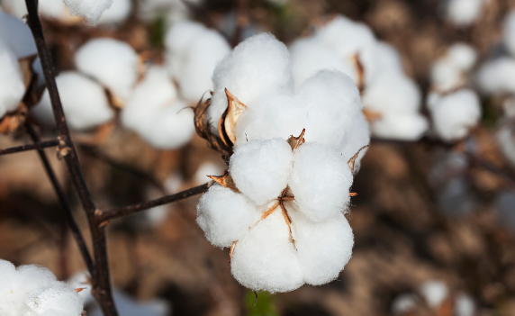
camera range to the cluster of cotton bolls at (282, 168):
0.220 m.
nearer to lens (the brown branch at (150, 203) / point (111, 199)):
The brown branch at (150, 203).
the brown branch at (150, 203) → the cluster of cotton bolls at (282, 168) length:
0.066 m.
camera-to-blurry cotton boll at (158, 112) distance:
0.404 m.
